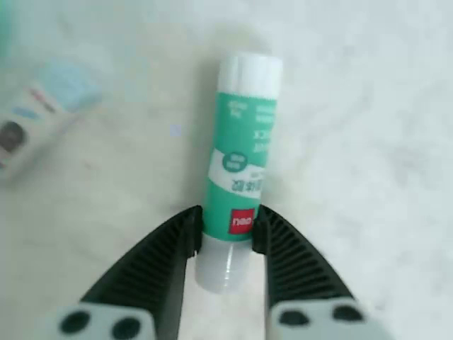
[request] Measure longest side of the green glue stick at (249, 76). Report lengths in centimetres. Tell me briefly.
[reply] Roughly 9.3 cm.
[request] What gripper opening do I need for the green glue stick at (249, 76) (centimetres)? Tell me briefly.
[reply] I'd estimate 2.2 cm.
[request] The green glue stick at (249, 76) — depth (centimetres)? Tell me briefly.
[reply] Around 10.6 cm.
